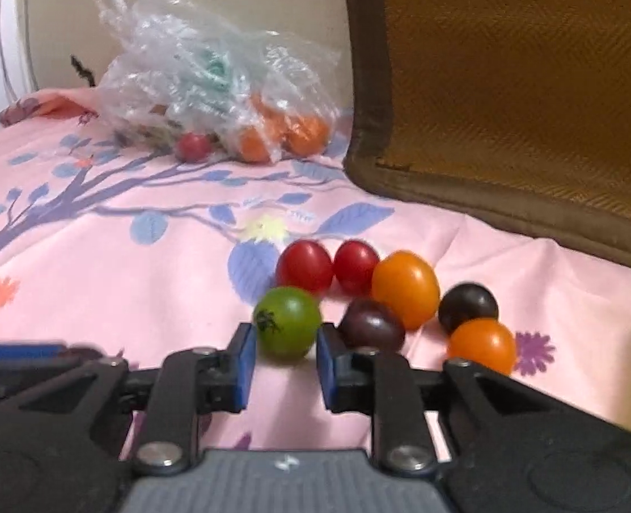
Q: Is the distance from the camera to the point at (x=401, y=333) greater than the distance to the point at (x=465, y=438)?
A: yes
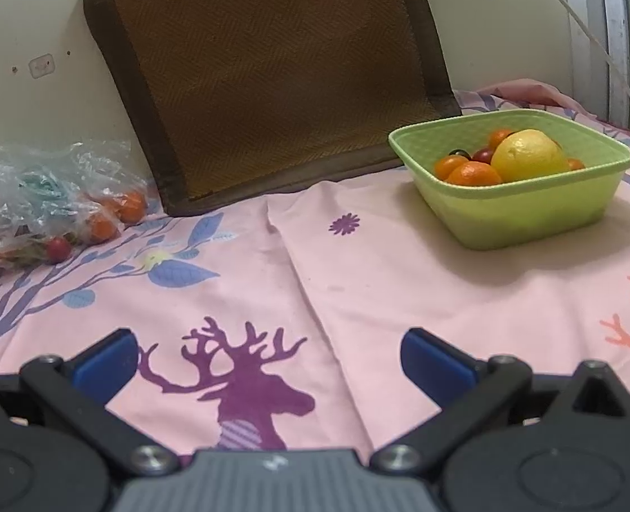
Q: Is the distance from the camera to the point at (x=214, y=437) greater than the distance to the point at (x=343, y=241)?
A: no
